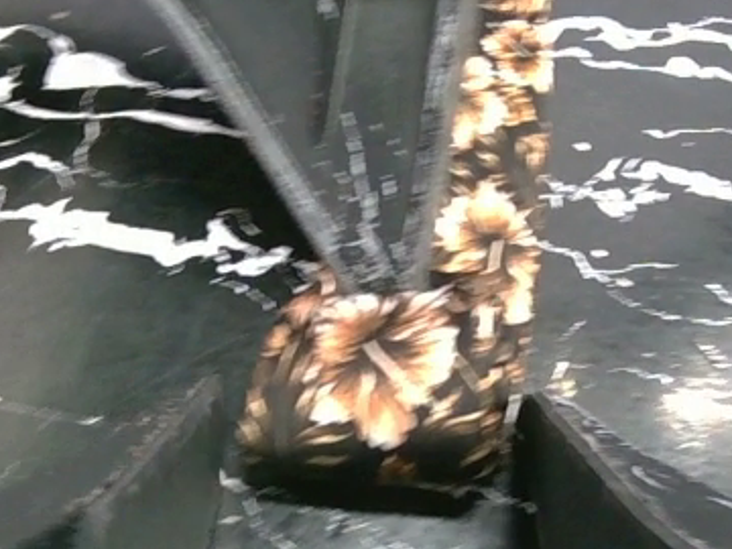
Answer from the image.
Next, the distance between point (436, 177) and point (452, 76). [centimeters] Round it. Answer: 2
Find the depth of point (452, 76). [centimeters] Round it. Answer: 14
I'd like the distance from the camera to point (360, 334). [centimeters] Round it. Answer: 14
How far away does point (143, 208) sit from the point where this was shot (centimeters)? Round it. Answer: 18
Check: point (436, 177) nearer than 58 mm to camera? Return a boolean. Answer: false
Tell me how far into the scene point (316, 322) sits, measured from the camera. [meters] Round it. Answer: 0.14
